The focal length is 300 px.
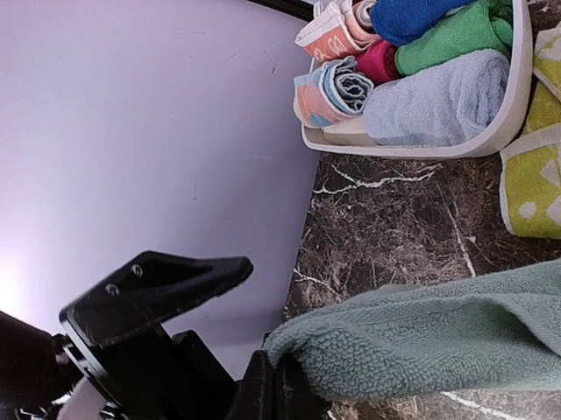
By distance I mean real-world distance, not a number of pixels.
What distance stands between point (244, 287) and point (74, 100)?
0.51 meters

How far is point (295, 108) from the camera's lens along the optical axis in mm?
429

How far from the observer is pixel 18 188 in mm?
421

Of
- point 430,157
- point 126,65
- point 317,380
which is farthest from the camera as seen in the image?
point 126,65

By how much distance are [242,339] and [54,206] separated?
1.617 feet

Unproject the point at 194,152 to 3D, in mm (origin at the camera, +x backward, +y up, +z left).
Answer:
(-534, 107, 144)

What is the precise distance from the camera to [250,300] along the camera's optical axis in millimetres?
629

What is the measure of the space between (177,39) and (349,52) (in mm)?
331

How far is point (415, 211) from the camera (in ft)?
1.08

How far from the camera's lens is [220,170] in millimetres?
555

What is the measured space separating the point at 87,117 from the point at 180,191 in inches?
8.91

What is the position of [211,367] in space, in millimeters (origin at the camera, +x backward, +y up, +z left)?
(-168, -98, 38)

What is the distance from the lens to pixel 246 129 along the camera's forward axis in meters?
0.56

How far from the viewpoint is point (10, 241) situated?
42.7cm

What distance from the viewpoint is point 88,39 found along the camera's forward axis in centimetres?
42.3

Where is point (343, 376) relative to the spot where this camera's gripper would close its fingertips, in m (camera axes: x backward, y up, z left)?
(0.011, 0.000, -0.022)

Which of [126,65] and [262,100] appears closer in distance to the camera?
[126,65]

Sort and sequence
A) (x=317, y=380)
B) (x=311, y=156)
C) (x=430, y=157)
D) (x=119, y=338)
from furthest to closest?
(x=311, y=156) → (x=430, y=157) → (x=119, y=338) → (x=317, y=380)

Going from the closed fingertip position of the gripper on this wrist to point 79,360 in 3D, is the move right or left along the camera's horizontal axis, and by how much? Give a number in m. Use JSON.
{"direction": "left", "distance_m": 0.093}

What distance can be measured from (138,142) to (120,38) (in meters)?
0.21

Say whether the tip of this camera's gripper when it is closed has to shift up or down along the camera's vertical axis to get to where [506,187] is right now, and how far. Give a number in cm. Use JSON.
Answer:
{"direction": "up", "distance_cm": 7.1}

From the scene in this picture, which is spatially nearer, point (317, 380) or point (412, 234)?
point (317, 380)

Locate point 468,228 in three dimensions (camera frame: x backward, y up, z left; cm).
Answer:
(-25.8, -1.8, -19.7)

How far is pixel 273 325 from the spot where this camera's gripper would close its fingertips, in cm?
60.9

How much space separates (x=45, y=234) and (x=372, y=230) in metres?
0.57

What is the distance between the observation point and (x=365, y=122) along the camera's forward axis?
31.9 centimetres

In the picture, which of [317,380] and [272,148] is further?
[272,148]
